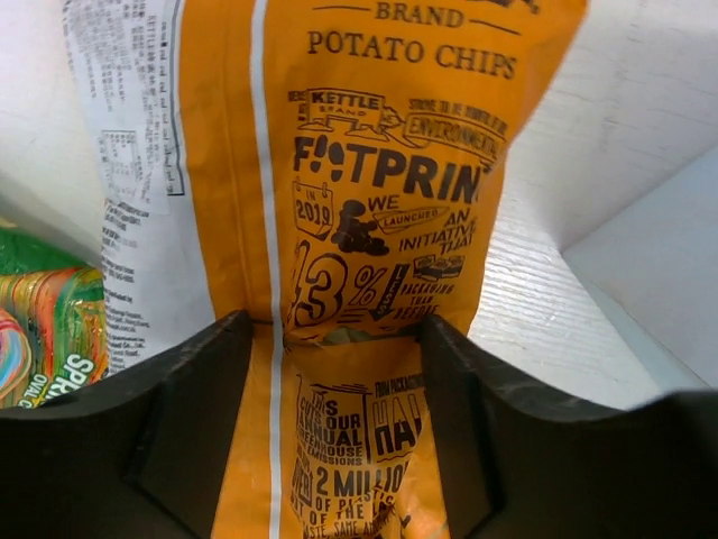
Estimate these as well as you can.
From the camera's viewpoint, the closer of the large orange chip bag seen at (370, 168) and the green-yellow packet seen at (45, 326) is the large orange chip bag.
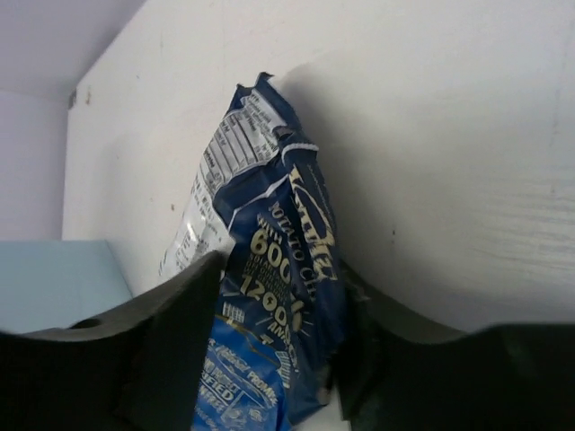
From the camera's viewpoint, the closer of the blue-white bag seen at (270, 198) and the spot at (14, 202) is the blue-white bag seen at (270, 198).
